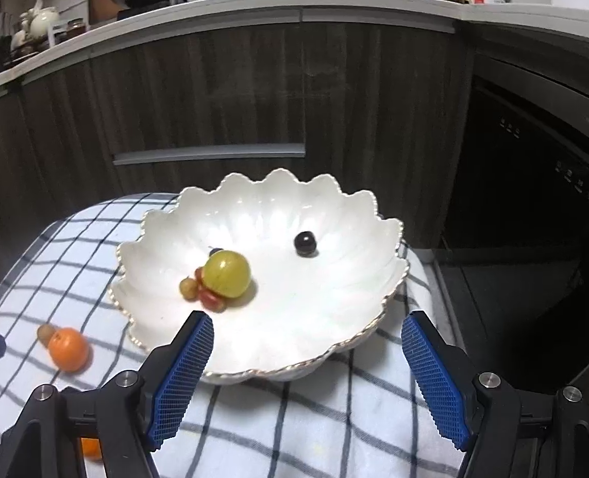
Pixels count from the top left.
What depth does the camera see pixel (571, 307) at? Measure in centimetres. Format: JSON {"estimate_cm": 30.7}
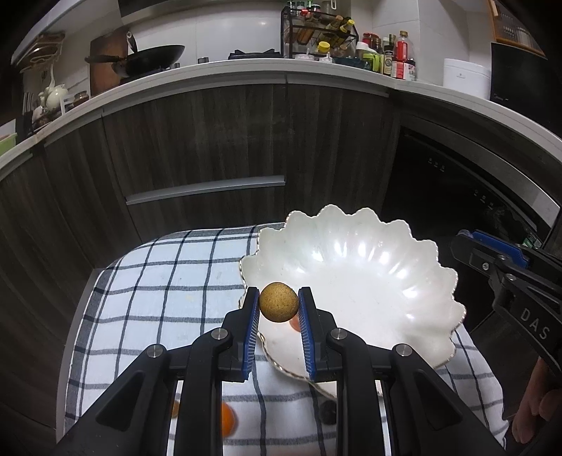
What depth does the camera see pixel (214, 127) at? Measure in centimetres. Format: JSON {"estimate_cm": 55.9}
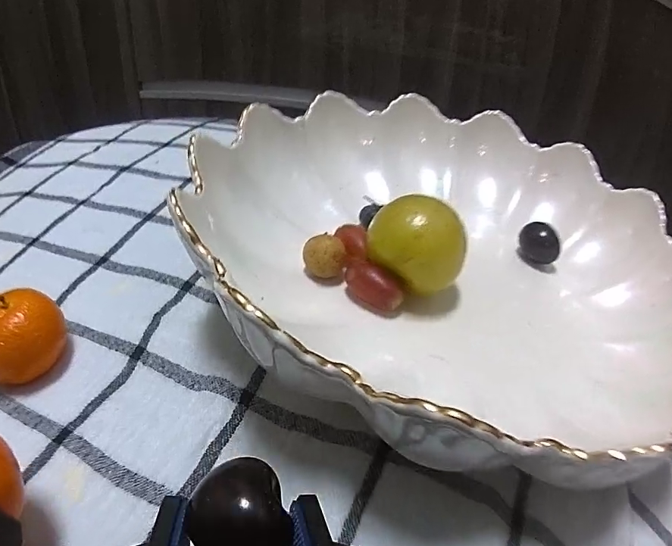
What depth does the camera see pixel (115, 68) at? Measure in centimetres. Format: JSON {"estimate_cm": 77.7}
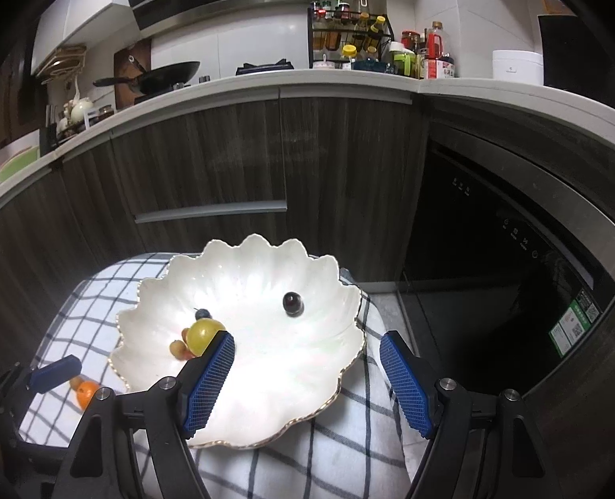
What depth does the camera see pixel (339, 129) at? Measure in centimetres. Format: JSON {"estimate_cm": 61.0}
